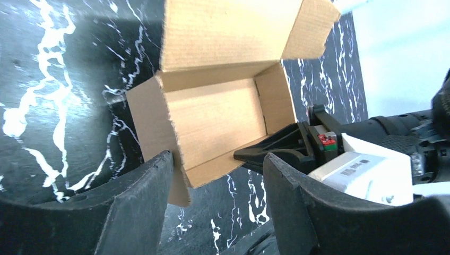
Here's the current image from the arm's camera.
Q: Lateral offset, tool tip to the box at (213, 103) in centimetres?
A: 0.7 centimetres left
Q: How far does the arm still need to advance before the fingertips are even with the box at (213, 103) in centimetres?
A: 12.5 centimetres
